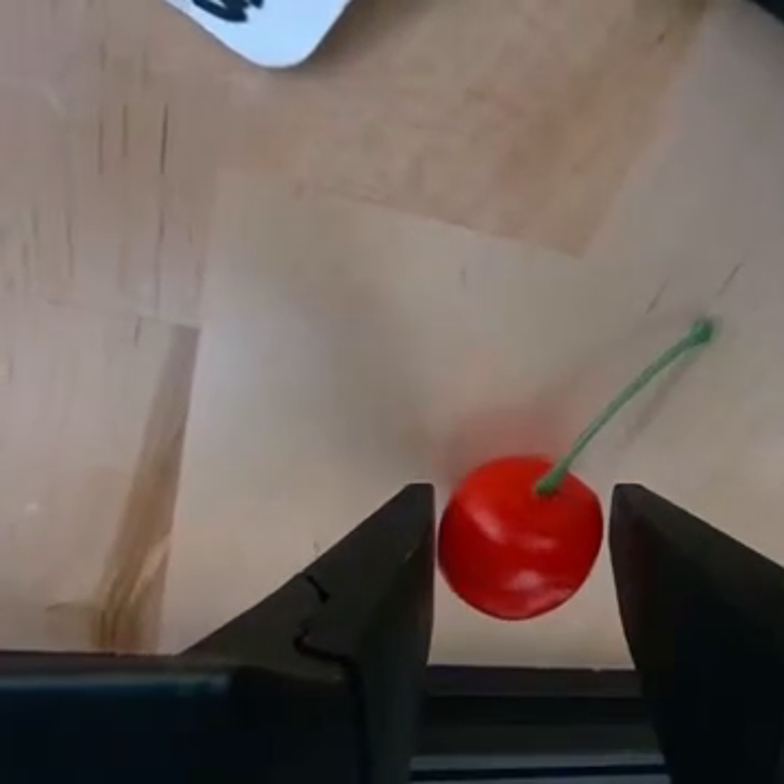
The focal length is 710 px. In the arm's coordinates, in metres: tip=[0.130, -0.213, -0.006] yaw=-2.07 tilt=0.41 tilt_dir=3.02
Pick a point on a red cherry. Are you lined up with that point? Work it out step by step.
Red cherry: at (521, 536)
Going straight down, the gripper lands at: (535, 520)
Gap right in the picture ≈ -0.004 m
Gap up in the picture ≈ 0.007 m, ignoring height (the point only appears below the landing spot because of the viewpoint)
Picture right, in the arm's axes = (cos(yaw), sin(yaw)) = (cos(-2.07), sin(-2.07)) = (-0.479, -0.878)
Picture up, in the arm's axes = (-sin(yaw), cos(yaw)) = (0.878, -0.479)
Move = gap right × picture right + gap up × picture up = -0.004 × (-0.479, -0.878) + 0.007 × (0.878, -0.479) = (0.008, 0.000) m
Goal = tip + move = (0.130, -0.213) + (0.008, 0.000) = (0.138, -0.213) m
Length of the move = √(0.008² + 0.000²) = 0.008 m
Lined up (within 0.02 m)? 0.008 < 0.02, so yes
